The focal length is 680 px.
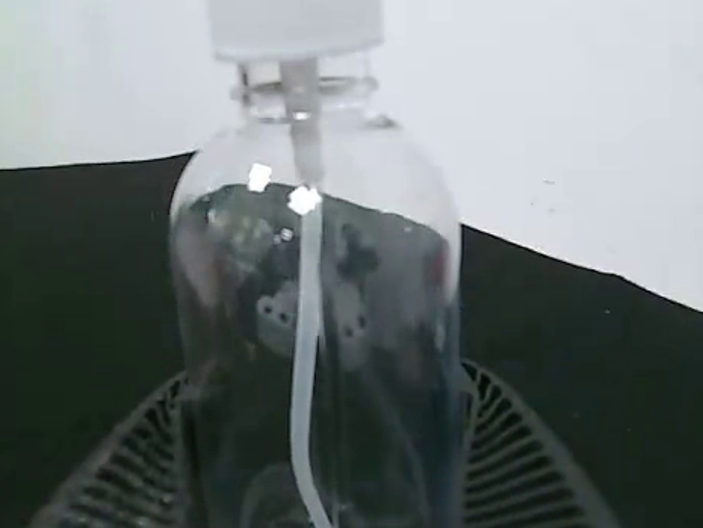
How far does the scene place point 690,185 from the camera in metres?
0.317

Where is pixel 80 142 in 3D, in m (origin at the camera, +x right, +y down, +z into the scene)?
(-0.256, -0.115, 0.647)

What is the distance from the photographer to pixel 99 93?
1.989 feet

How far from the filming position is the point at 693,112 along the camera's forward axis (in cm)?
31.0

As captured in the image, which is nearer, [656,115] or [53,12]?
[656,115]

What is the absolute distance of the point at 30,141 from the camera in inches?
27.95

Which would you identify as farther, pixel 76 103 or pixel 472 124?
pixel 76 103

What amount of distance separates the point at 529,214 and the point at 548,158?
0.031 meters

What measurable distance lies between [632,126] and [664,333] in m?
0.107

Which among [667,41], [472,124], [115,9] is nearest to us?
[667,41]

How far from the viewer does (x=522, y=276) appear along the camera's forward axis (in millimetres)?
314

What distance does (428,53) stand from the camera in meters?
0.390

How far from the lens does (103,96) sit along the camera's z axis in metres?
0.604

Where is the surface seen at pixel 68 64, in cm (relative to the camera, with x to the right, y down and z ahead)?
(-26.0, -18.3, 62.8)

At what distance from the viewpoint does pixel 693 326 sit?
28.5 cm

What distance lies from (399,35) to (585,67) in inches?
4.45

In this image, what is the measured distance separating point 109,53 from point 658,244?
467 millimetres
